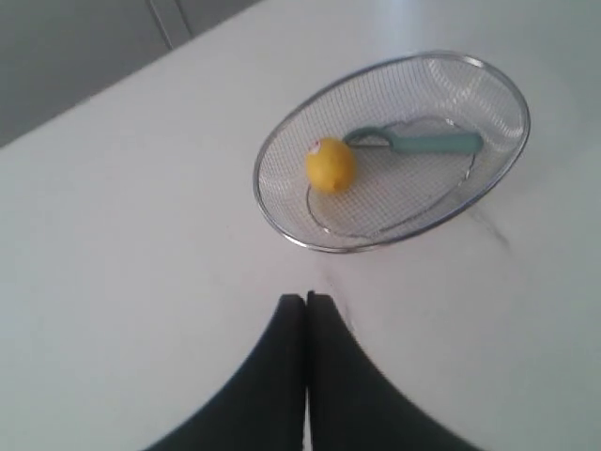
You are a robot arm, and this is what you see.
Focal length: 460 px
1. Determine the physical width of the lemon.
5.2 centimetres.
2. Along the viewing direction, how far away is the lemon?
48.4 centimetres.
